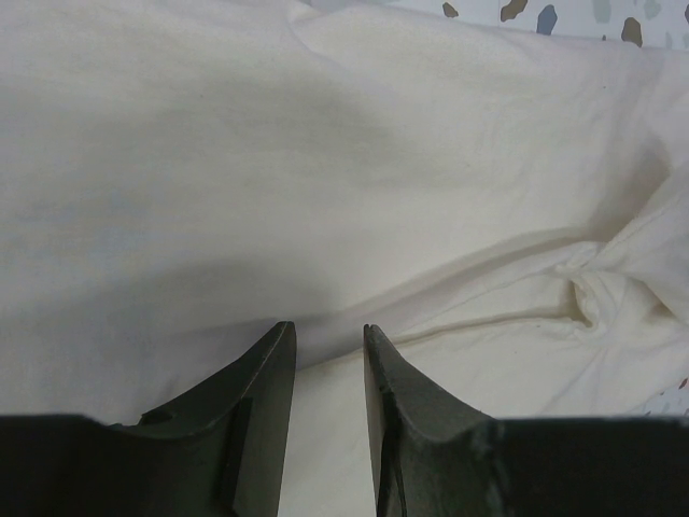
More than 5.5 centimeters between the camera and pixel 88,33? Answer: yep
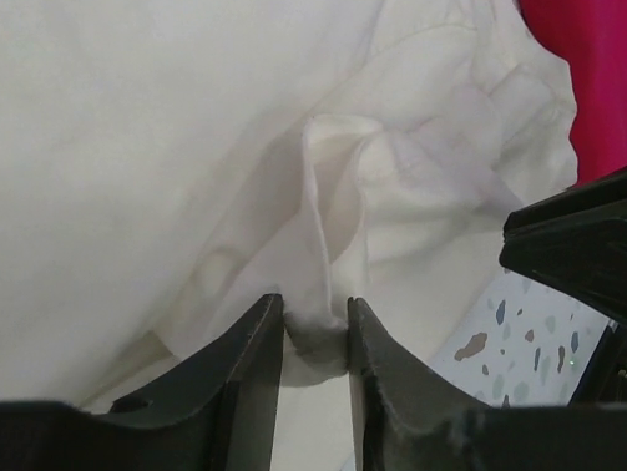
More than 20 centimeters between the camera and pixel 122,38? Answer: nope
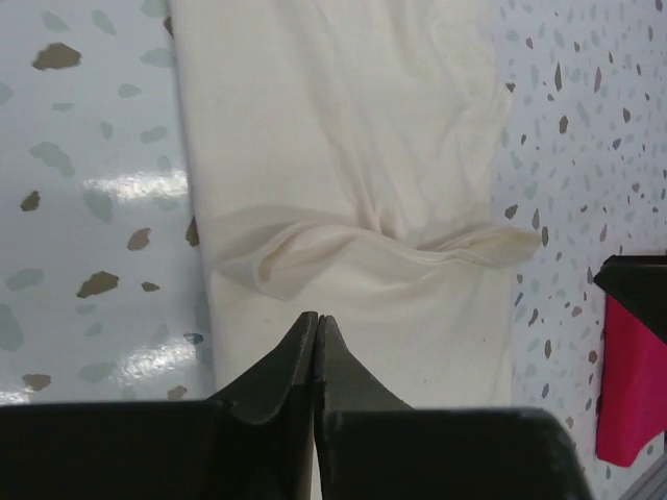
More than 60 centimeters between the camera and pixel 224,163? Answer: nope
